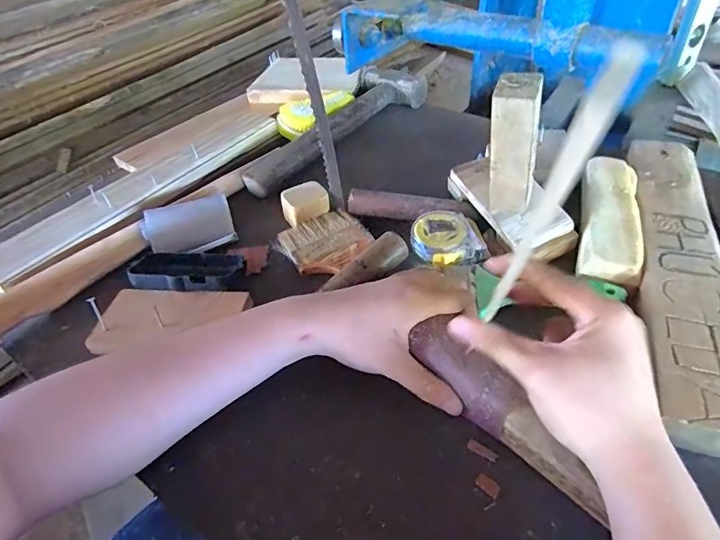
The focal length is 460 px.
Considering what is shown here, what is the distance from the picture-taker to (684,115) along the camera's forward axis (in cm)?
70.3

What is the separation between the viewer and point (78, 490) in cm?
32.7

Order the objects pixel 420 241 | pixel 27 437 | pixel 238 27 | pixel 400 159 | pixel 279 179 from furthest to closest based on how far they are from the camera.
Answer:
pixel 238 27, pixel 400 159, pixel 279 179, pixel 420 241, pixel 27 437

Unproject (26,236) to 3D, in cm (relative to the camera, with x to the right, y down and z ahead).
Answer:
(-36.7, -3.8, 51.9)

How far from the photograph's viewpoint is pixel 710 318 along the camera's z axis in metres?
0.37

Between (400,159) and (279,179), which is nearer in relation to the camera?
(279,179)

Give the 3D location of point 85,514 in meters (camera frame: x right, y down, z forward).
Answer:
(-0.607, 0.541, 1.074)

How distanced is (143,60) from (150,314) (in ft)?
4.64

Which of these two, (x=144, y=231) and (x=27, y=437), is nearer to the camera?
(x=27, y=437)

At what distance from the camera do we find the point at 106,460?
327 millimetres

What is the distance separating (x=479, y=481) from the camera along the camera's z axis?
32.9 centimetres

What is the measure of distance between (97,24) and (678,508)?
1.85 metres

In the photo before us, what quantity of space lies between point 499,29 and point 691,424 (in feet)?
0.99

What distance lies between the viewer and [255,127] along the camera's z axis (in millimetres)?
664

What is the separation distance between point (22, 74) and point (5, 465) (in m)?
1.43

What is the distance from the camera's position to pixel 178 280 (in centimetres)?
45.6

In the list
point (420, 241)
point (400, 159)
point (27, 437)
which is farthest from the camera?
point (400, 159)

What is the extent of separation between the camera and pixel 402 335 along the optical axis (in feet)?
1.17

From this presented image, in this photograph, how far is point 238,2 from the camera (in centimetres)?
162.8

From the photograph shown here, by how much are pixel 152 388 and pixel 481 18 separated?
35.7 centimetres

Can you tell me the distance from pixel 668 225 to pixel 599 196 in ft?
0.23

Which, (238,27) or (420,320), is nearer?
(420,320)

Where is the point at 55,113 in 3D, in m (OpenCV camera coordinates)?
(-0.897, -0.465, 1.366)
